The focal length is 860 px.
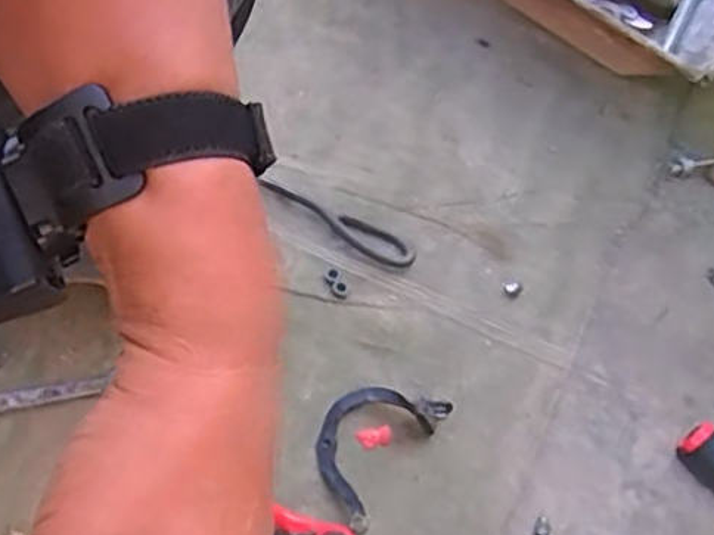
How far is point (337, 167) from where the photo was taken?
2.751 feet

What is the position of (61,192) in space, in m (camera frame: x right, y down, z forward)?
(-0.088, -0.022, 0.250)

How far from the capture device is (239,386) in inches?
9.78

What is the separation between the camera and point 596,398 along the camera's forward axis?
75.1cm

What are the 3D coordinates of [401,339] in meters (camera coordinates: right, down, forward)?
(0.039, 0.063, 0.767)

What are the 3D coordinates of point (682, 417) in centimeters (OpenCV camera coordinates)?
(27.3, 12.5, 75.0)

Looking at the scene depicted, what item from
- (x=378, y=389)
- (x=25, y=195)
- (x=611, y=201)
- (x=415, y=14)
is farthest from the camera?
(x=415, y=14)

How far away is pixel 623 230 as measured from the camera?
0.822 metres

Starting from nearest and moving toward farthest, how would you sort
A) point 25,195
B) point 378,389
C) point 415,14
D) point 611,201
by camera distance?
1. point 25,195
2. point 378,389
3. point 611,201
4. point 415,14

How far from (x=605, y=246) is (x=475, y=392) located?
19.2 cm

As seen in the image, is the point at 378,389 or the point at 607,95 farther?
the point at 607,95

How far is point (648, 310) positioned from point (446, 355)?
190 millimetres

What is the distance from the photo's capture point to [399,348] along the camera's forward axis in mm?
762

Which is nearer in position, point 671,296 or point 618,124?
point 671,296

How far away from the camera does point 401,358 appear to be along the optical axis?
0.757m

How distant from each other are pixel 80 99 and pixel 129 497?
0.115 m

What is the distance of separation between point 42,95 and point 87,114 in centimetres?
2.6

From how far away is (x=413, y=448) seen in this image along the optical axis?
71.7 centimetres

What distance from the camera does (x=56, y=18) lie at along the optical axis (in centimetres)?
24.2

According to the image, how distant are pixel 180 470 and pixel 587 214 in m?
0.655

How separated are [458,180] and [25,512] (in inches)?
19.05

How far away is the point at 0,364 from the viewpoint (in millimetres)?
714

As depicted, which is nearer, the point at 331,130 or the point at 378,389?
the point at 378,389
